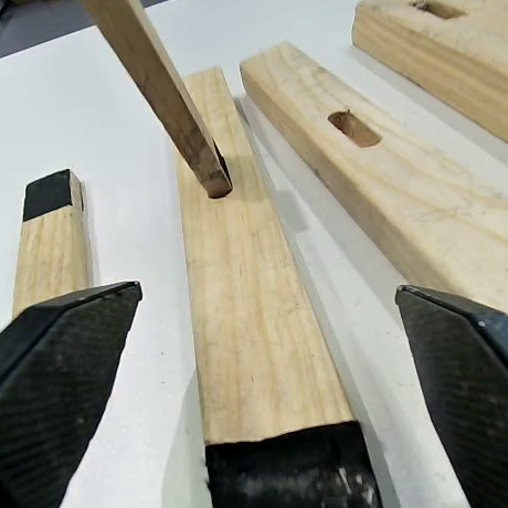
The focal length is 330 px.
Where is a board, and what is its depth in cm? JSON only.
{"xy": [448, 231], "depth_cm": 10.8}
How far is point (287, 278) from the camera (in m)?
0.108
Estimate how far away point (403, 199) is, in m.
0.118
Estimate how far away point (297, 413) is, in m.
0.083
